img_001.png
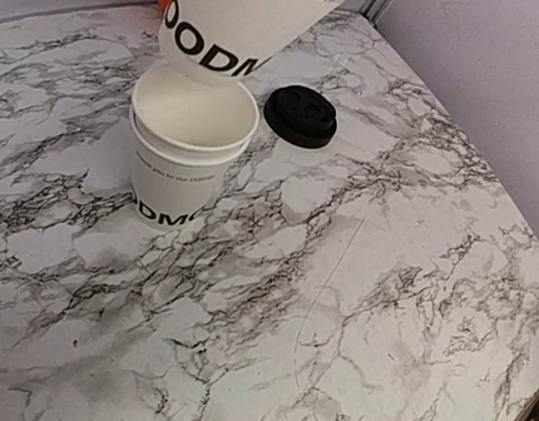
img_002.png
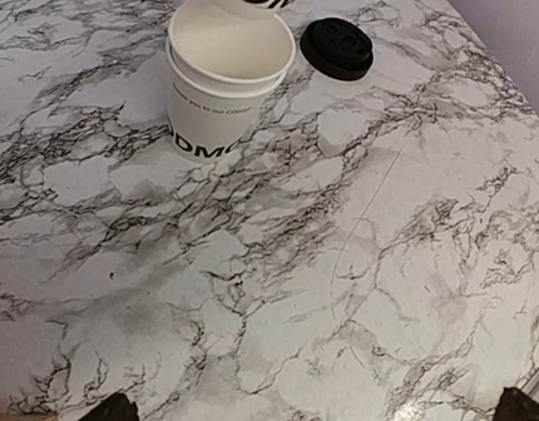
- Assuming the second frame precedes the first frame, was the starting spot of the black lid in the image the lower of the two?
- No
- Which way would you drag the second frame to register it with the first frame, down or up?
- Down
